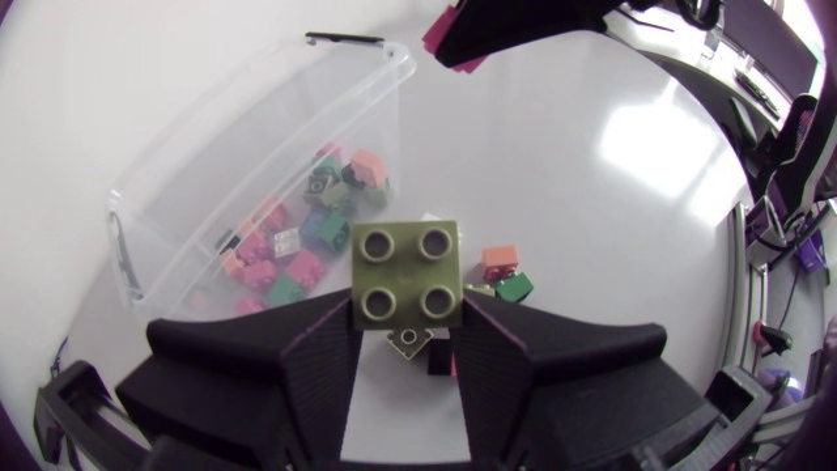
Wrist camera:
Query: To keep a tool well away from the pink brick @ column 259, row 274, on which side of the green brick @ column 406, row 253 should it wait, right or left in the image?
Result: right
Query: To help a person at the camera spot the pink brick @ column 259, row 274, should I tell them it's left or right of the green brick @ column 406, row 253?
Result: left
Query: Suppose the pink brick @ column 259, row 274 were placed in the green brick @ column 406, row 253's spot. Would it appear larger in the camera image than it does now?
Result: yes
Query: Towing the pink brick @ column 259, row 274 and the green brick @ column 406, row 253 away from the lens together, is the green brick @ column 406, row 253 the trailing one?
Result: yes
